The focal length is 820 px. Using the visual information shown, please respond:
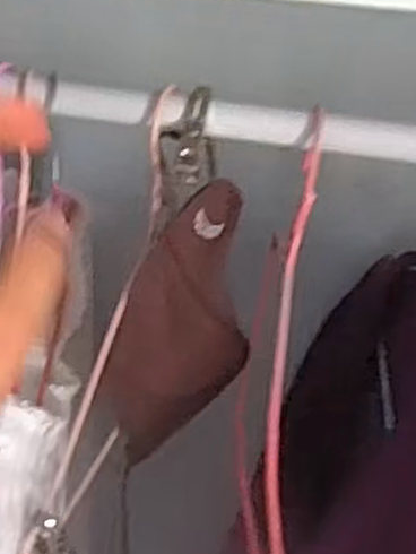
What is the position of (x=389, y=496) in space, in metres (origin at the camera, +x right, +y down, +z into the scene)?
(0.098, 0.122, 0.462)

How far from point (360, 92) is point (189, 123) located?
0.277 m

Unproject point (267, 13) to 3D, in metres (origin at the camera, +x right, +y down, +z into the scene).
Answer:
(0.042, -0.199, 0.642)

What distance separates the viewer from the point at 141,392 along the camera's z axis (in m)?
0.532

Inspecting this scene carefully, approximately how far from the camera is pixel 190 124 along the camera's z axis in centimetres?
46.5

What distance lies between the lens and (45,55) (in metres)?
0.676

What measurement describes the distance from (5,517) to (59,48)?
42.1 cm

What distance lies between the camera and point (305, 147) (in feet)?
1.546

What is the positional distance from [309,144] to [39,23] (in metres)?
0.305

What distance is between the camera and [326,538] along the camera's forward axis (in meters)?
0.468

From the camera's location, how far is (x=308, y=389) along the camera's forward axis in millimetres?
722

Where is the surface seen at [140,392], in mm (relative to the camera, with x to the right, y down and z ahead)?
(-45, 76, 532)

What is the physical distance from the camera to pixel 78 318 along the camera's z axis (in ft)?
1.931

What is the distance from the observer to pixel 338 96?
703 millimetres

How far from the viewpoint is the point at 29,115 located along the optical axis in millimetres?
303

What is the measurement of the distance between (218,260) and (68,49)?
256 millimetres

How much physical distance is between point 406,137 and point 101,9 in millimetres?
296
